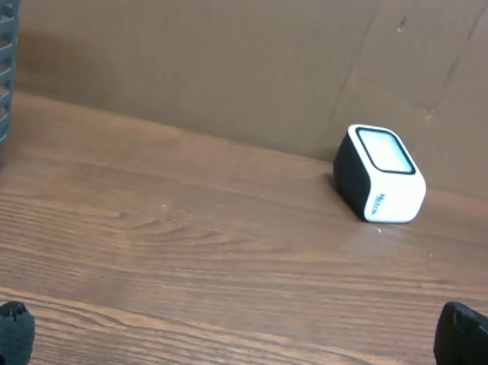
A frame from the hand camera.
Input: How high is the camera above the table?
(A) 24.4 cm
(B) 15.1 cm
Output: (A) 24.4 cm
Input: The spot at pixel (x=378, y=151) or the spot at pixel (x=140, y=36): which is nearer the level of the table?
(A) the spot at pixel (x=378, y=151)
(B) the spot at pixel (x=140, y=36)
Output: (A) the spot at pixel (x=378, y=151)
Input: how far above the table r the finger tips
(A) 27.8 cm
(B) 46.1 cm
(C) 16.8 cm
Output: (C) 16.8 cm
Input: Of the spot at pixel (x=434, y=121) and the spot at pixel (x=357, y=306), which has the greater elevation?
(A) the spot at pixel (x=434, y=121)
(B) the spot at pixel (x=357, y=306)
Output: (A) the spot at pixel (x=434, y=121)
